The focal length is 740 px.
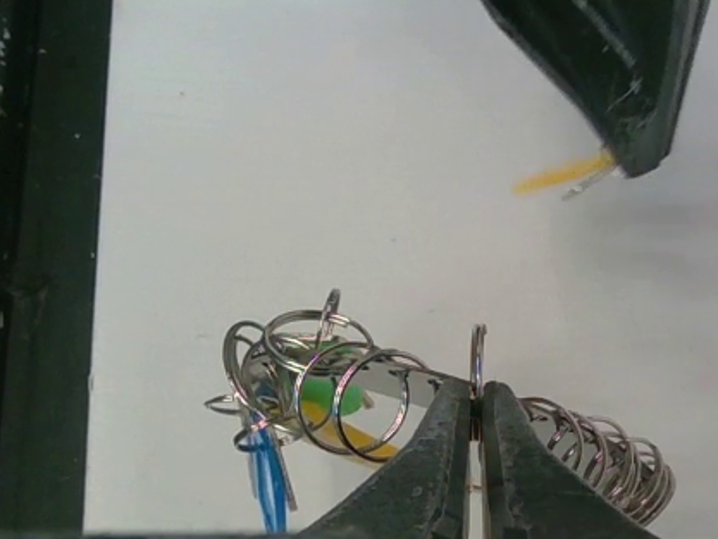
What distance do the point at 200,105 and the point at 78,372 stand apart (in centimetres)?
13.2

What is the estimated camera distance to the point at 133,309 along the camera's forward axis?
0.312 m

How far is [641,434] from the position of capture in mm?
306

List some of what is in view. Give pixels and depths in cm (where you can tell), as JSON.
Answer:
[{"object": "keyring", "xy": [317, 371]}, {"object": "held orange-tag key", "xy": [563, 176], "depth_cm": 36.3}]

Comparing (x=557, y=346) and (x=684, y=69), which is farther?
(x=557, y=346)

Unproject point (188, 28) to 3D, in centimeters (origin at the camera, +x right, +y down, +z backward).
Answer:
(-7.9, -11.4, -37.8)

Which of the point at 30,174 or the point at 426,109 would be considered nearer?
the point at 30,174

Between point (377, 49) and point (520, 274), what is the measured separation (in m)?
0.139

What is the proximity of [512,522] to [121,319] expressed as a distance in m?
0.257

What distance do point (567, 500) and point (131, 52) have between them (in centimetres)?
33.7

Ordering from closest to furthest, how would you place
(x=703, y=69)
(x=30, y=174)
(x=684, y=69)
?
(x=684, y=69)
(x=30, y=174)
(x=703, y=69)

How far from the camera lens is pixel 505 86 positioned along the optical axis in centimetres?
38.4

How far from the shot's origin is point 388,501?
0.282 feet

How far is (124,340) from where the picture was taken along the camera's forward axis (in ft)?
1.004

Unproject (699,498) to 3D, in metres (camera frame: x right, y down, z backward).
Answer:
(0.147, 0.099, -0.295)

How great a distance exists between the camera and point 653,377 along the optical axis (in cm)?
31.9

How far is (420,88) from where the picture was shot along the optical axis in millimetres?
377

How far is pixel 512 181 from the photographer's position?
359 mm
